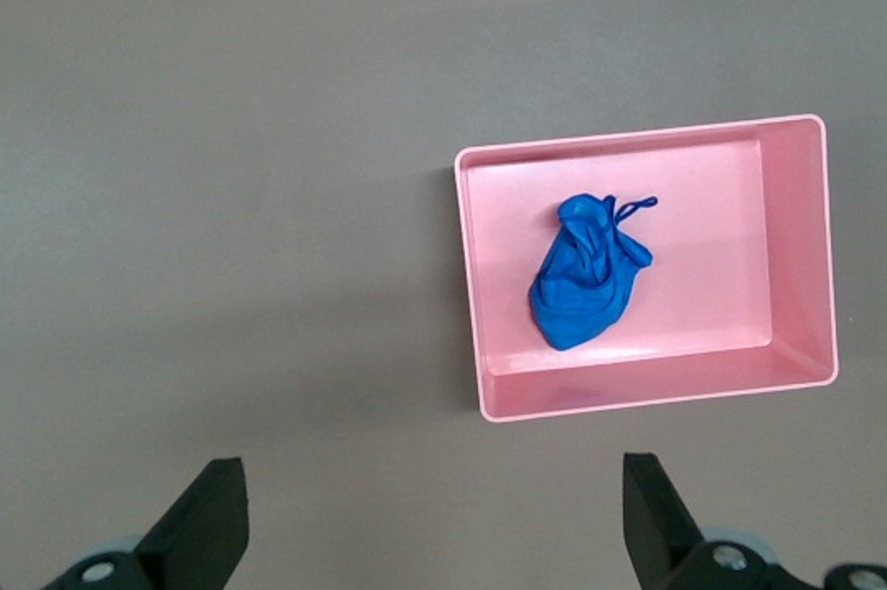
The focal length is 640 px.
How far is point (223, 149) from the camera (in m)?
0.625
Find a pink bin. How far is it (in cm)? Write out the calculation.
Pixel: (731, 310)
Edge pixels: (469, 286), (830, 251)
Apparent span = √((830 - 469)² + (286 - 251)²) = 363 px
Real span ≈ 33.2 cm
Depth = focal length × real span / apparent span = 640 × 33.2 / 363 = 58.5 cm
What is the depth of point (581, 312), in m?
0.619
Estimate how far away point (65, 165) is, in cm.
62.3
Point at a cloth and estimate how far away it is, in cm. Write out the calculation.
Pixel: (592, 264)
Edge pixels: (565, 350), (614, 208)
Apparent span = √((614 - 565)² + (350 - 208)²) = 150 px
Real span ≈ 14.8 cm
Depth = focal length × real span / apparent span = 640 × 14.8 / 150 = 63.1 cm
